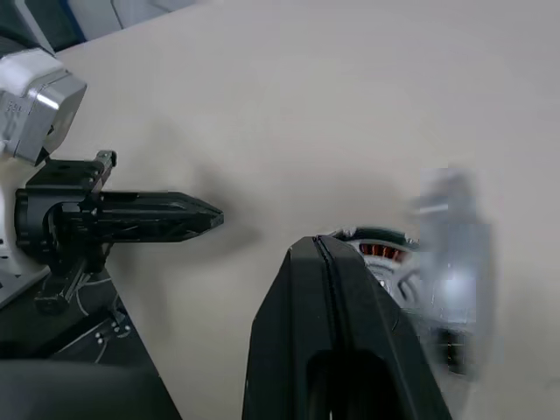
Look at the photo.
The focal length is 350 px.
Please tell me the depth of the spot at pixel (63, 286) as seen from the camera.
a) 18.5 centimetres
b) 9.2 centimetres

a

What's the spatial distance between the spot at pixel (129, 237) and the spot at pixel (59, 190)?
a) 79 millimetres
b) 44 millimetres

b

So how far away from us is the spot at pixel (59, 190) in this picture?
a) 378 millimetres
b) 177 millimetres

b

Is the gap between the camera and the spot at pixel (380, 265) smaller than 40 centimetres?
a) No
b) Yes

b

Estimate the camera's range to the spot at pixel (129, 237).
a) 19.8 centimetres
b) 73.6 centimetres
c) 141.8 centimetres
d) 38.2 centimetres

a

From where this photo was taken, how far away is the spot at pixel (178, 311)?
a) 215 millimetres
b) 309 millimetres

a

